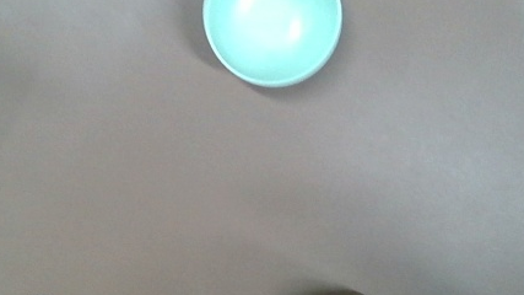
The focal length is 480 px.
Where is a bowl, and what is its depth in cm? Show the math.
Position in the image: (271, 12)
Opposite edges: (203, 14), (341, 14)
Apparent span = 341 - 203 = 138 px
Real span ≈ 13.7 cm
Depth = focal length * real span / apparent span = 480 * 13.7 / 138 = 47.7 cm
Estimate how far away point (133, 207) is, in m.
0.55
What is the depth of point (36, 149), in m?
0.54
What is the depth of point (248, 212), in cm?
55.2
